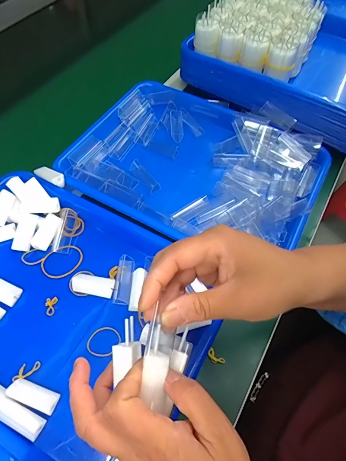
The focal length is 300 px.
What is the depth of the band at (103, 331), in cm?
32.1
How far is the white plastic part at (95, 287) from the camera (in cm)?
34.7
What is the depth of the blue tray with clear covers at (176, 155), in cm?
42.7
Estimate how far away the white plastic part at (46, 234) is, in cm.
37.7
